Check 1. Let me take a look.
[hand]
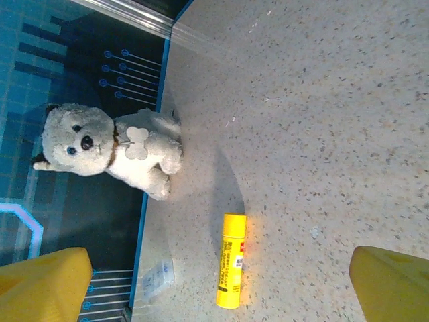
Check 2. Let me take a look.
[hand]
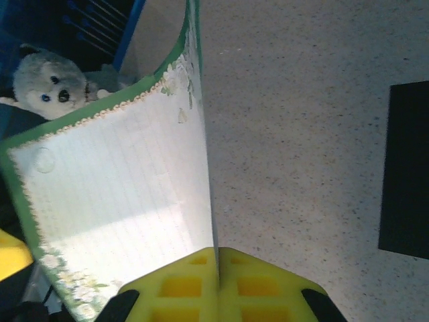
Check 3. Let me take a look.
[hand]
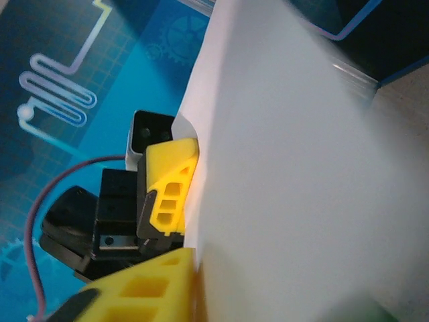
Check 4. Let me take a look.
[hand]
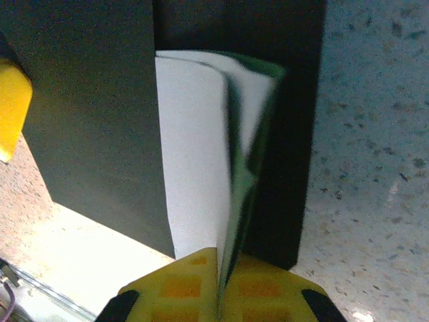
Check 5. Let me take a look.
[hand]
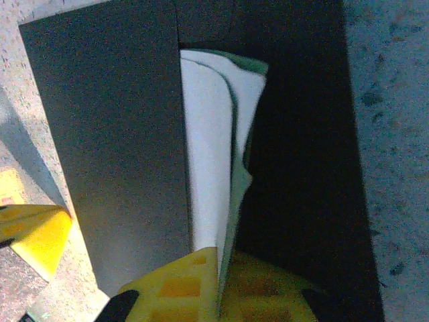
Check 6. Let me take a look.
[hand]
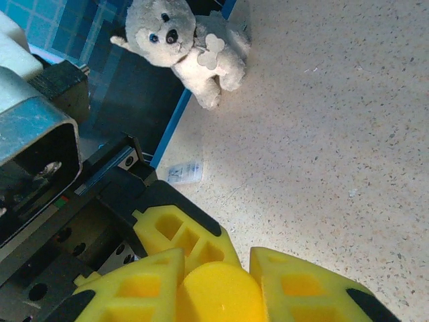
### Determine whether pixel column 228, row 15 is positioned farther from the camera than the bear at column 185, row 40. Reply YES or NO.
YES

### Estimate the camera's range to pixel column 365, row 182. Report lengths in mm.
It's 277 mm away.

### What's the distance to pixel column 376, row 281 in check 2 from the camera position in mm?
Depth: 254 mm.

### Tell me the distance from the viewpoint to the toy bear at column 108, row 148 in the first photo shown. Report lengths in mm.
About 396 mm.

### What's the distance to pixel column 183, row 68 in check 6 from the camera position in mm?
Depth: 462 mm.

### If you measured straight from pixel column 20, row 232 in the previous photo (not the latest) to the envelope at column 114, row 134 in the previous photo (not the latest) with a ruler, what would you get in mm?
Roughly 91 mm in a straight line.

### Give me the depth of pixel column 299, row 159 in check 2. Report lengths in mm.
I'd say 330 mm.

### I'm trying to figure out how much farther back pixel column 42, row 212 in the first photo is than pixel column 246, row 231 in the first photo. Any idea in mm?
Close to 265 mm.

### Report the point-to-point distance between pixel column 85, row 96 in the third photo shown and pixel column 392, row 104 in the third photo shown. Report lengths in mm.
Approximately 709 mm.

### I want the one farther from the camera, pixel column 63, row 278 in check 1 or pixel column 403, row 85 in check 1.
Pixel column 403, row 85 in check 1 sits farther back.

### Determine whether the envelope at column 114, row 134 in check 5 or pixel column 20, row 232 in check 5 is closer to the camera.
The envelope at column 114, row 134 in check 5 sits closer.

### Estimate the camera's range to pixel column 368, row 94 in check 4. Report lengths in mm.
68 mm or so.

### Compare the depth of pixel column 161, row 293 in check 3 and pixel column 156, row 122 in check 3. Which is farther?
Looks like pixel column 156, row 122 in check 3.

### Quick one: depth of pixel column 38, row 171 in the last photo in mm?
The camera is 77 mm from pixel column 38, row 171 in the last photo.

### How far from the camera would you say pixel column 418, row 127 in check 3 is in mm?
429 mm or so.

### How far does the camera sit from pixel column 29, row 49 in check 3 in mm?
That's 653 mm.

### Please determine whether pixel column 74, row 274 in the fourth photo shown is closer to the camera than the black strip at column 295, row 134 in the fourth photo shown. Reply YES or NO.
NO

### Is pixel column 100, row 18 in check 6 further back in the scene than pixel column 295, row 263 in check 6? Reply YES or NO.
YES

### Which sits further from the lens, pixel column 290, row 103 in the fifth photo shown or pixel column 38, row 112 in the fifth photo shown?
Pixel column 38, row 112 in the fifth photo shown is the farther one.

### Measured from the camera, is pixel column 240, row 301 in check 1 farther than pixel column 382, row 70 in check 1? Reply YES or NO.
YES

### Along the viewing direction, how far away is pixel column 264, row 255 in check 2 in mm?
The camera is 330 mm from pixel column 264, row 255 in check 2.

